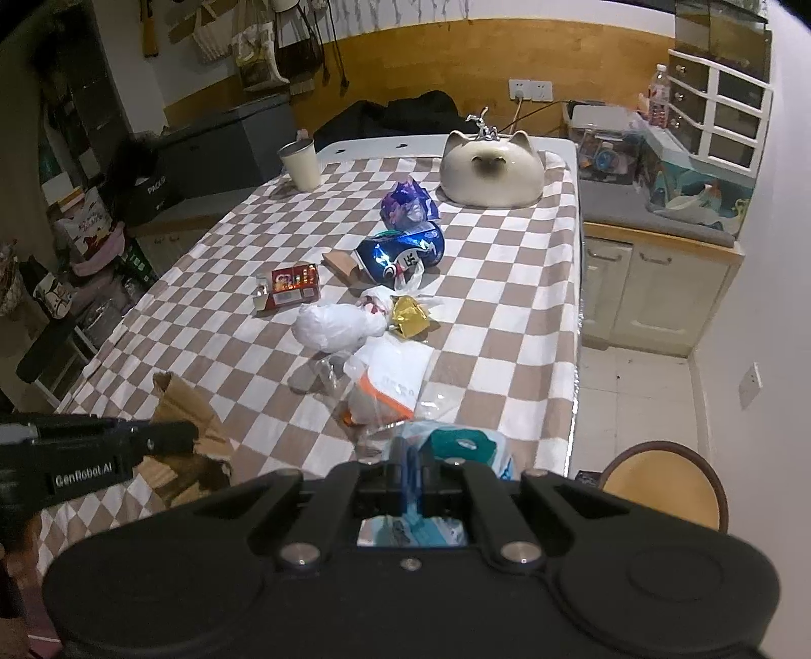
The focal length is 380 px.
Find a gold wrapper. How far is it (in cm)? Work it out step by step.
Position in the image: (409, 319)
Edges: (395, 303), (419, 333)
Size in the image = √((419 - 395)² + (333 - 303)²) = 38 px
Real size ≈ 4.0 cm
Depth = focal length · real size / size in the image = 380 · 4.0 / 38 = 40.0 cm
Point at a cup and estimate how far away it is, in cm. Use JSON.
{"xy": [299, 158], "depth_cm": 68.7}
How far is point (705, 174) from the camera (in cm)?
71.0
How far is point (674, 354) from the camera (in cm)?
117.5
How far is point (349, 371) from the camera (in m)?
0.330
